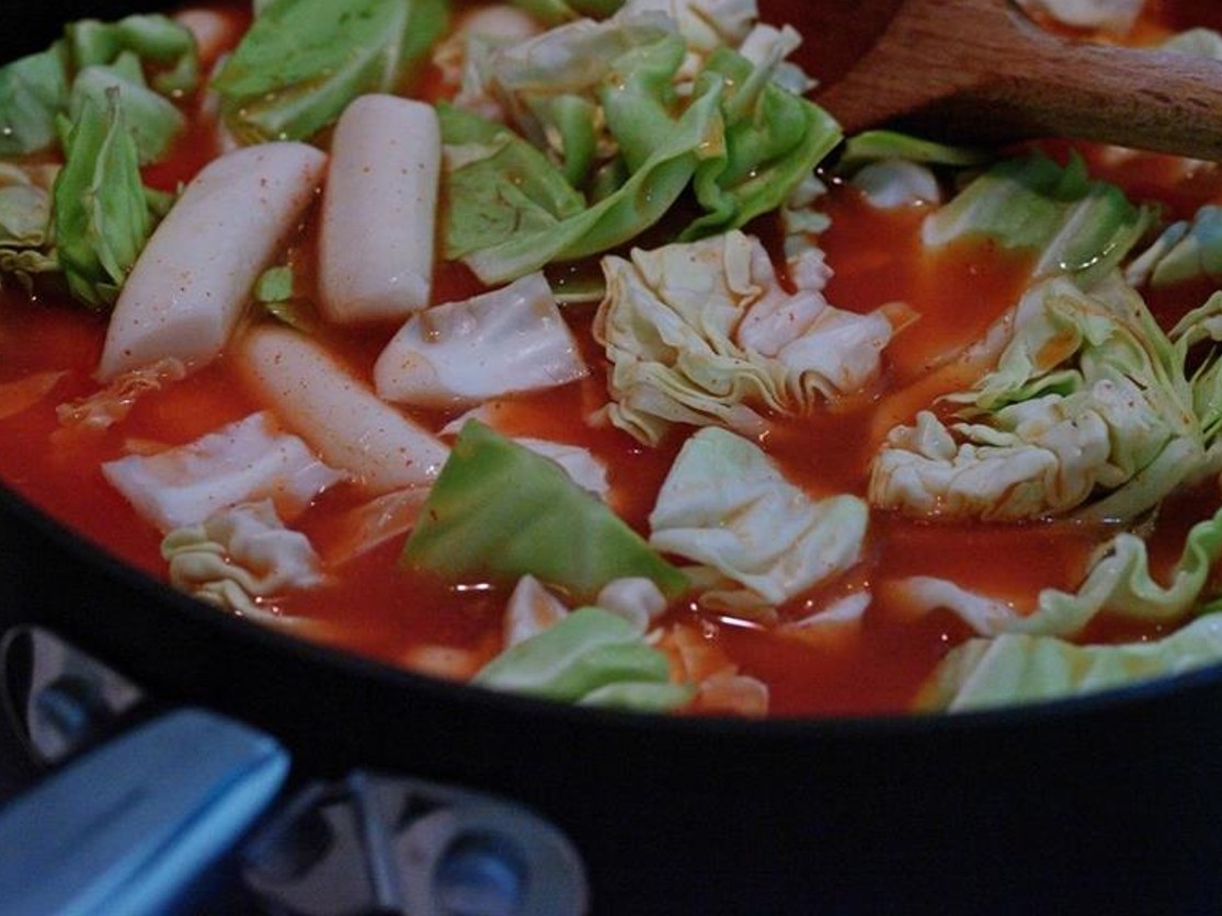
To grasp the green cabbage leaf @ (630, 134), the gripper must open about 1.7 inches.
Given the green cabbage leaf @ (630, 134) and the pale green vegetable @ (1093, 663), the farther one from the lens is the green cabbage leaf.
